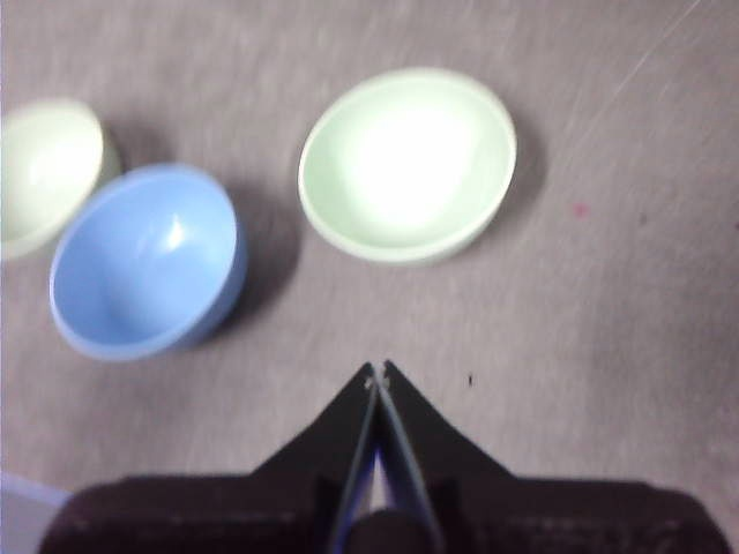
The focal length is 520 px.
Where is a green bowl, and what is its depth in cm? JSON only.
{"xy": [407, 162], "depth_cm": 38.0}
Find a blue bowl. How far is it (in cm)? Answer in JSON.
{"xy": [144, 260], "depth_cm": 40.4}
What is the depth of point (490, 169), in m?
0.335
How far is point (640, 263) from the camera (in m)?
0.318
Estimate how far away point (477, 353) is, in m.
0.323
